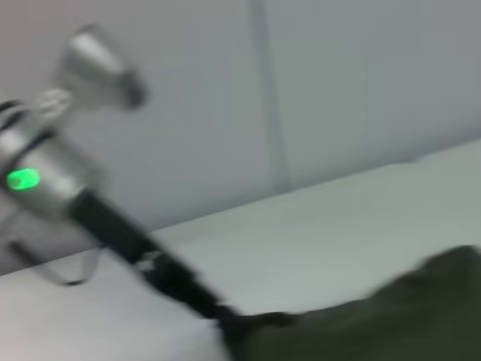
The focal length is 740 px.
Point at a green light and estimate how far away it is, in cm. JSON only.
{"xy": [25, 178], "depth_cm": 49.1}
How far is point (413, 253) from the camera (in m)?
0.661
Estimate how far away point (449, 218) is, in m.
0.722
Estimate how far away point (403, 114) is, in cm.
91.6
